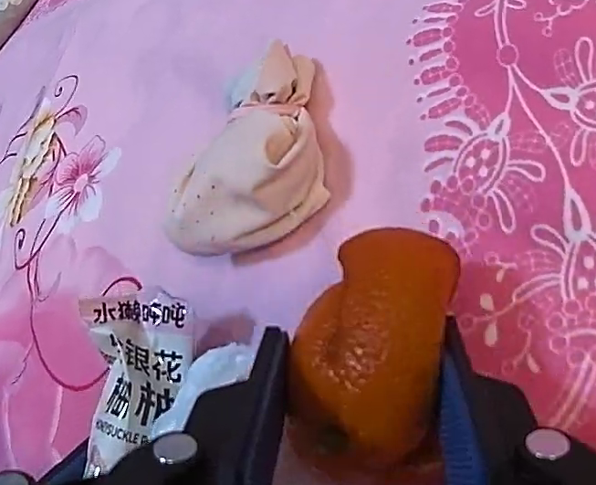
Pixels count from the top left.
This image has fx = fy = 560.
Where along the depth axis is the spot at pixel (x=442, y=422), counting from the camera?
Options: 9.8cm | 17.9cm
9.8cm
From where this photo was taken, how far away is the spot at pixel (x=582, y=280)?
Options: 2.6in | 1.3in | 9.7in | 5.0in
5.0in
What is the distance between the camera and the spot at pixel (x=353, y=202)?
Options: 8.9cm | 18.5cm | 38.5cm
18.5cm
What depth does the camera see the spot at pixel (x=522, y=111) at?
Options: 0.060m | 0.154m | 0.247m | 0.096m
0.154m
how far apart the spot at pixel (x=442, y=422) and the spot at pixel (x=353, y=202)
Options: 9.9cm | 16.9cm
9.9cm
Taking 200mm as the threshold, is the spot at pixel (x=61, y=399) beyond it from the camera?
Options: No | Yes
Yes
